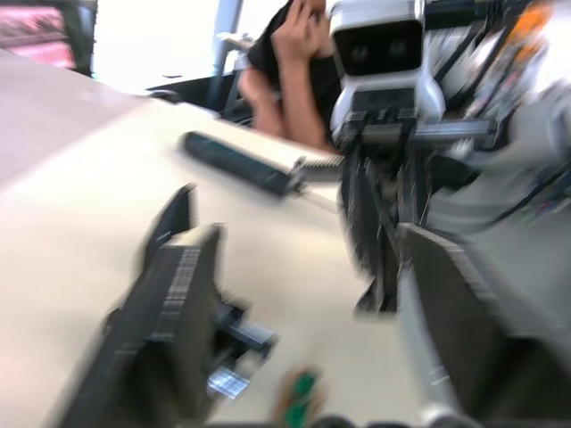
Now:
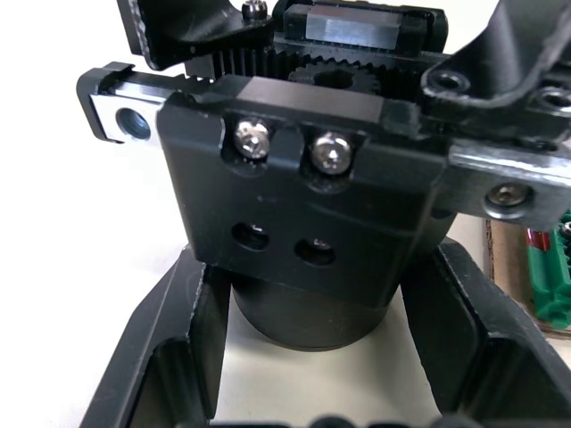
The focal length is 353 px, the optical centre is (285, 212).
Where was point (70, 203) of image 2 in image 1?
[59, 340]
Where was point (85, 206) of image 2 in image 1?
[68, 344]
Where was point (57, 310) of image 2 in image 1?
[44, 408]
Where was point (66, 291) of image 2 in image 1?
[51, 397]
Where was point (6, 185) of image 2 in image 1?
[21, 319]
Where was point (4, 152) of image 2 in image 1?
[20, 293]
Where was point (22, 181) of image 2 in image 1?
[31, 319]
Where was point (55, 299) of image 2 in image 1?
[44, 401]
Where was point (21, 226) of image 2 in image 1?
[28, 351]
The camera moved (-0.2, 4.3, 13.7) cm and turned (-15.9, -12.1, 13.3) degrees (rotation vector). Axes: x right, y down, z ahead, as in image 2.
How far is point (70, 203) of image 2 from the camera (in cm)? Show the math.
Same point in image 1: (59, 340)
Lens distortion: small
Corrected for the turn = (59, 340) rotated by (15.9, 12.1, -13.3) degrees = (182, 263)
Shift in x = 182 - 70 = 112 px
Pixels from centre = 182 - 285 = -103 px
Depth = (focal length * move right - pixels from centre * move ahead) / shift = (353 * (-0.2) - (-103) * 13.7) / 112 = (-70.6 - (-1411.1)) / 112 = 1340.5 / 112 = 12.0 cm
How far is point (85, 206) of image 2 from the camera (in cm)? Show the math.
Same point in image 1: (68, 344)
Lens distortion: small
Corrected for the turn = (68, 344) rotated by (15.9, 12.1, -13.3) degrees = (190, 265)
Shift in x = 190 - 85 = 105 px
Pixels from centre = 190 - 285 = -95 px
Depth = (focal length * move right - pixels from centre * move ahead) / shift = (353 * (-0.2) - (-95) * 13.7) / 105 = (-70.6 - (-1301.5)) / 105 = 1230.9 / 105 = 11.7 cm
